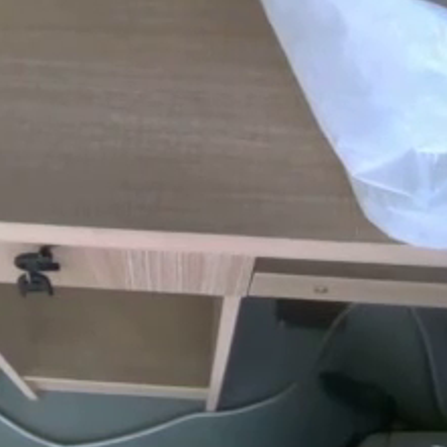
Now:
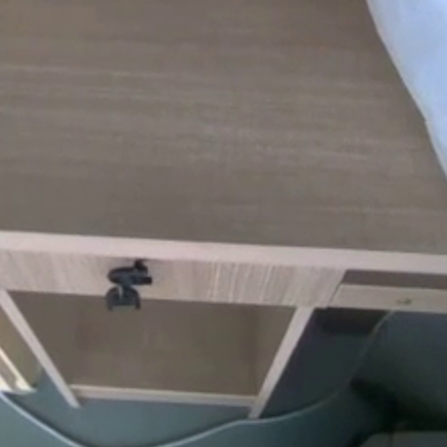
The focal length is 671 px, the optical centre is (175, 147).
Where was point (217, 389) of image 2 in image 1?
[170, 381]
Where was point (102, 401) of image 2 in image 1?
[57, 393]
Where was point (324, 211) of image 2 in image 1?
[223, 198]
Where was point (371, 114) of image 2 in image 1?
[279, 102]
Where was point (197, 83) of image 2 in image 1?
[108, 72]
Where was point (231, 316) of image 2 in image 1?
[186, 309]
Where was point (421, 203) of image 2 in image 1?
[320, 190]
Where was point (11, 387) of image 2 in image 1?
out of view
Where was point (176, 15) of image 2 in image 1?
[95, 4]
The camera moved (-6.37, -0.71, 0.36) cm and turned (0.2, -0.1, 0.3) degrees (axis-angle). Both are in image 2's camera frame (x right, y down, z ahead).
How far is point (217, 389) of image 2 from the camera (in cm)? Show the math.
In image 1: (170, 381)
Lens distortion: small
Without the rotation = (170, 381) rotated by (-0.2, 0.1, -0.3) degrees = (172, 384)
Shift in x = 172 - 217 = -45 px
Pixels from centre = 172 - 175 = -3 px
Depth = (focal length · move right - pixels from centre · move ahead) / shift = (671 · (-6.37) - (-3) · 0.36) / (-45) = (-4274.27 - (-1.08)) / (-45) = -4273.19 / (-45) = 95.0 cm
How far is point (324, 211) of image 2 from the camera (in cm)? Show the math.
In image 1: (223, 198)
Lens distortion: small
Without the rotation = (223, 198) rotated by (-0.2, 0.1, -0.3) degrees = (224, 200)
Shift in x = 224 - 324 = -100 px
Pixels from centre = 224 - 175 = 49 px
Depth = (focal length · move right - pixels from centre · move ahead) / shift = (671 · (-6.37) - 49 · 0.36) / (-100) = (-4274.27 - 17.64) / (-100) = -4291.91 / (-100) = 42.9 cm
